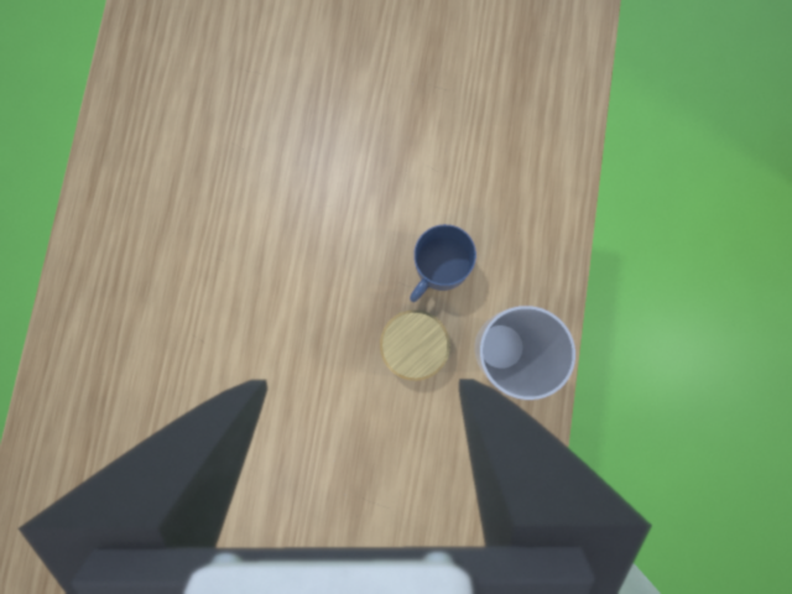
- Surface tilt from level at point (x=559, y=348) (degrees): 88
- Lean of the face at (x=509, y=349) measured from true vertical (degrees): 90
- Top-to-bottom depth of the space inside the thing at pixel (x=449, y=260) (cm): 5
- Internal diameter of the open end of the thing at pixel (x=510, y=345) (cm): 8
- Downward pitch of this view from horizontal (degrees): 82
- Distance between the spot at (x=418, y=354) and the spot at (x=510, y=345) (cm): 12
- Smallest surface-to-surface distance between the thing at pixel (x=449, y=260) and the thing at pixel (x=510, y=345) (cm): 5
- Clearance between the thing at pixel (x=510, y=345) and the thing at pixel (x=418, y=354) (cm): 3
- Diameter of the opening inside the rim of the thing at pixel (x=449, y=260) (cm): 7
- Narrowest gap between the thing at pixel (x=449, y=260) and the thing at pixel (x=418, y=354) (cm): 1
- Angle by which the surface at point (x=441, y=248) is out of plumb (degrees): 90
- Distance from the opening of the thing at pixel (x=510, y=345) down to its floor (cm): 12
